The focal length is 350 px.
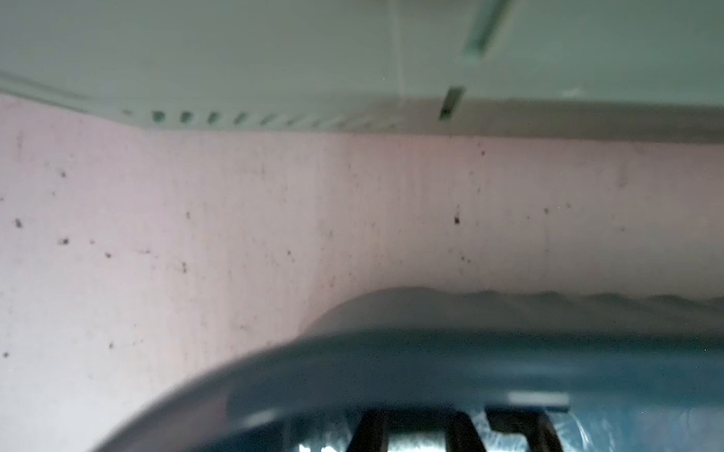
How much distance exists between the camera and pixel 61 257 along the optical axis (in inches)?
4.26

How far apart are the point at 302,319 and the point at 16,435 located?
0.090m

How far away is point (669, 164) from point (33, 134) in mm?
169

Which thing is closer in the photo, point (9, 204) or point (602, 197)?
point (602, 197)

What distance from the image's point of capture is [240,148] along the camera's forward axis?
0.099m

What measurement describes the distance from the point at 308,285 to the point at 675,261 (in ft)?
0.340

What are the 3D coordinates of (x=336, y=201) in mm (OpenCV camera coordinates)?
(-6, -6, 97)

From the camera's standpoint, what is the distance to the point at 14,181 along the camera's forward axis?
10.7 centimetres

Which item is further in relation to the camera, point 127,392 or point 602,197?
point 127,392

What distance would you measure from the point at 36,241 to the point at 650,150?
0.168 meters

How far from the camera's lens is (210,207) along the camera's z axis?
102mm

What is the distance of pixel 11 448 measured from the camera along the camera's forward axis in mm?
117

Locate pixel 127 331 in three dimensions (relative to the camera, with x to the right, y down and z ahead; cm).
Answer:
(-6.5, 2.8, 10.9)

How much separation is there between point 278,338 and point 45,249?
66 mm

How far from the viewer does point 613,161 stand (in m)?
0.085

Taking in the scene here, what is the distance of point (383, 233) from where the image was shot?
9.6 centimetres

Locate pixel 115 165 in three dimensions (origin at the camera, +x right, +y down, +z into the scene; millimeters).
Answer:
(-64, -15, 104)

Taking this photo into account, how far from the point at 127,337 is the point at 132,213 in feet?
0.109

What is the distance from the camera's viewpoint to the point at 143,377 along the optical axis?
11.0 centimetres

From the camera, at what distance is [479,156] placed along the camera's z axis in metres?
0.090
